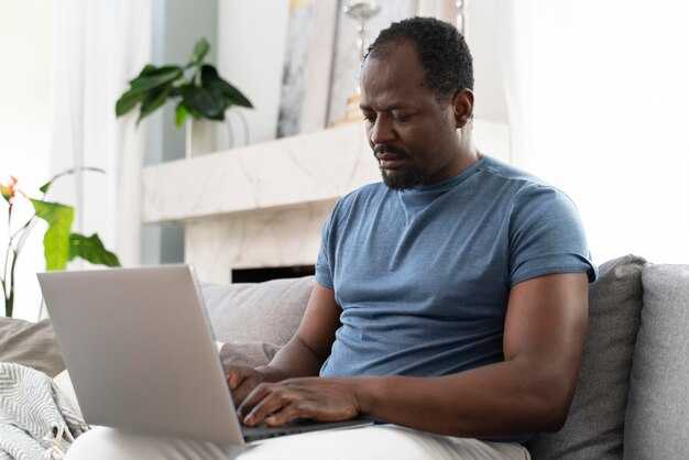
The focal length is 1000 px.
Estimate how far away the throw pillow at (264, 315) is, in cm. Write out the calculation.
Endpoints: (201, 289), (314, 282)
Physical span ≈ 25.0 cm
Span in the image = √((314 − 201)² + (289 − 282)²) = 113 px
Depth = focal length × physical span ÷ span in the image = 1000 × 25.0 ÷ 113 = 221.2 cm
